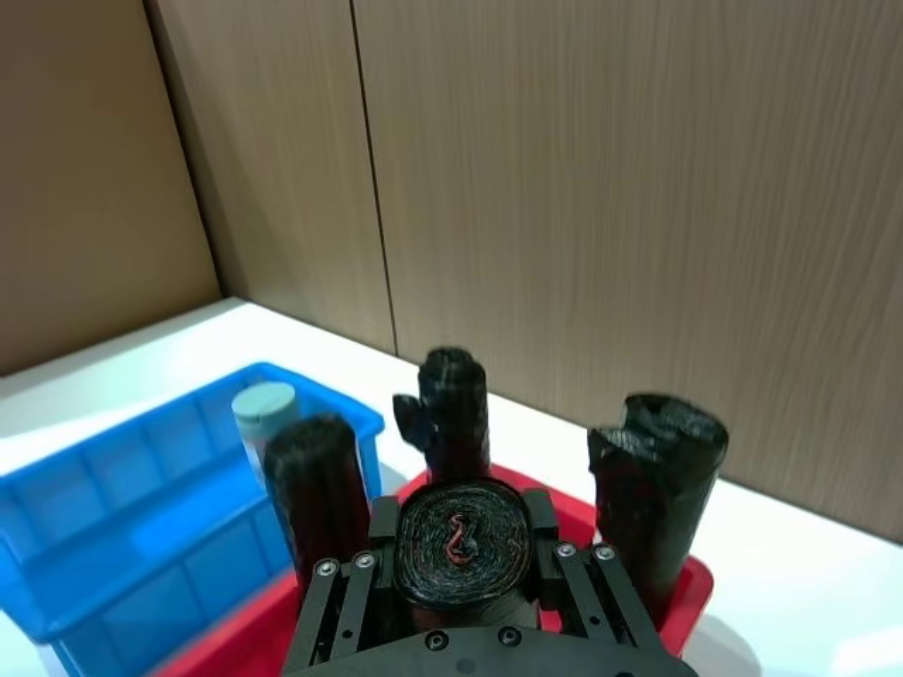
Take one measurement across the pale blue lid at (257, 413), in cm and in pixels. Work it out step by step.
Actual size ~ 4.6 cm
Edges: (236, 420), (295, 402)
Size in pixels = sqrt((295 - 236)**2 + (420 - 402)**2) = 62 px
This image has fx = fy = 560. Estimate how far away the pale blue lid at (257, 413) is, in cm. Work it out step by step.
Depth = focal length * actual size / size in pixels = 560 * 4.6 / 62 = 41.5 cm
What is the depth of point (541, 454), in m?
0.490
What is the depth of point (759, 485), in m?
0.423
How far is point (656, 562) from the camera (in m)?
0.249
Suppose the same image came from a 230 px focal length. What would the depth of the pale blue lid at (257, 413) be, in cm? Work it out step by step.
Depth = focal length * actual size / size in pixels = 230 * 4.6 / 62 = 17.1 cm
